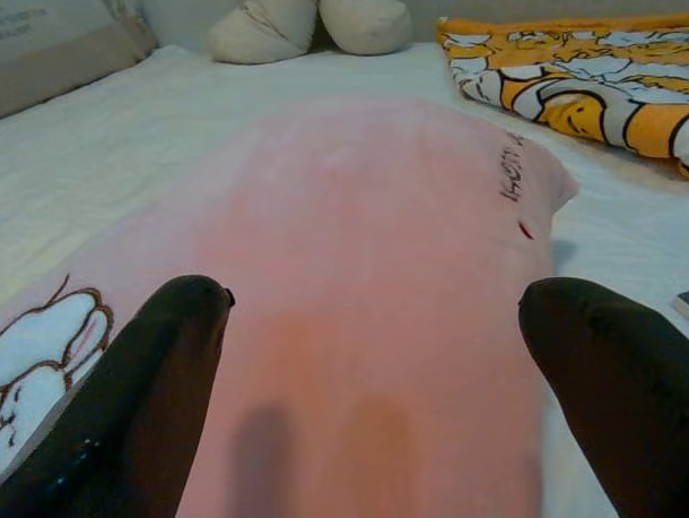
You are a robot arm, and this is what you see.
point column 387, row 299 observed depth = 159 mm.
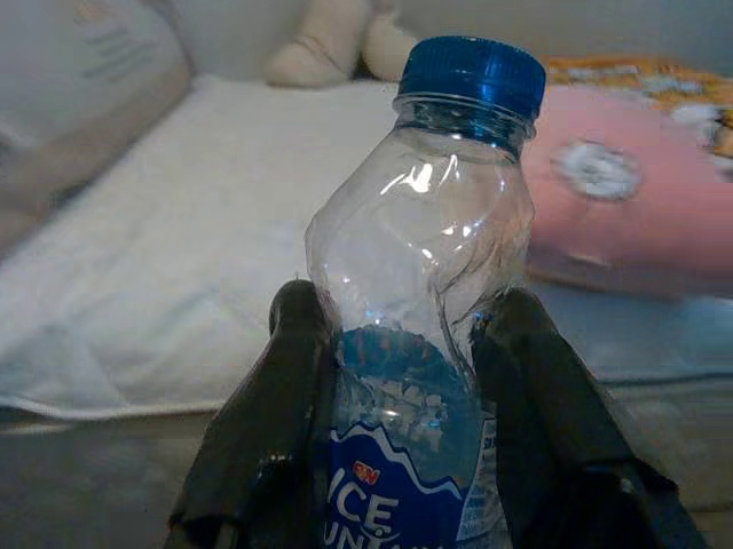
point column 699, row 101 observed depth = 1128 mm.
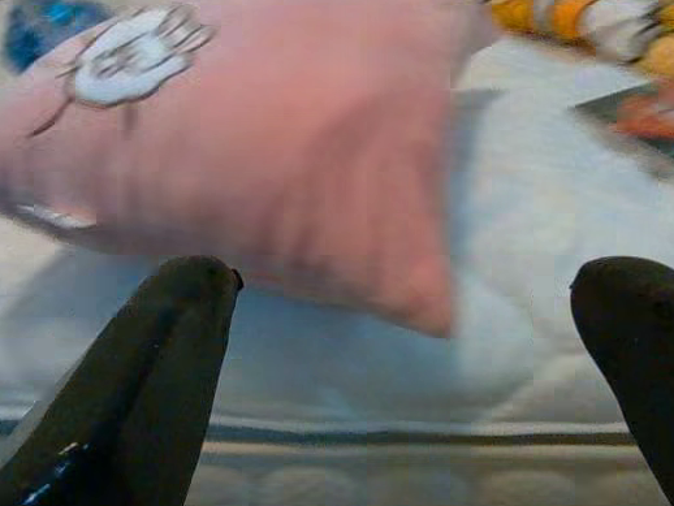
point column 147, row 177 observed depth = 243 mm.
